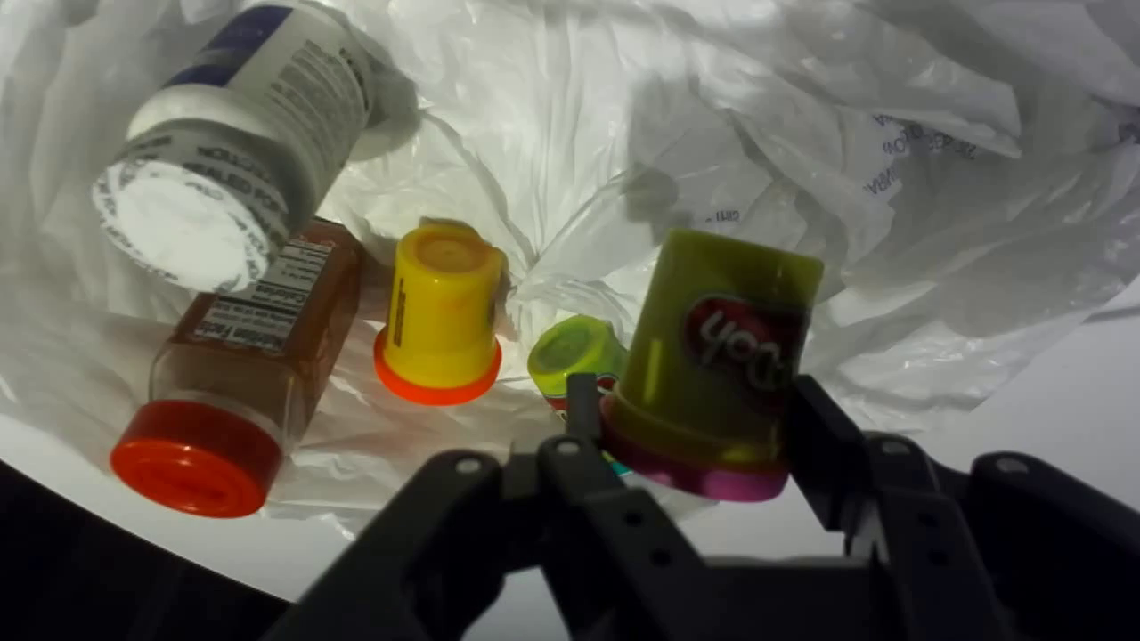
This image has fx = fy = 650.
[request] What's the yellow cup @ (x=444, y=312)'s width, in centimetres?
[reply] 3.9 cm
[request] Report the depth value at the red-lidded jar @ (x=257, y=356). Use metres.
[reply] 0.207 m
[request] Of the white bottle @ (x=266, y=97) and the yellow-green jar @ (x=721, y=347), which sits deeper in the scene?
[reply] the white bottle
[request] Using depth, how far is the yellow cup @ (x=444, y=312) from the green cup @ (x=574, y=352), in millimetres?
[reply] 56 mm
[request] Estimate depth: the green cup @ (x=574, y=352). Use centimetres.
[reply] 26.0 cm
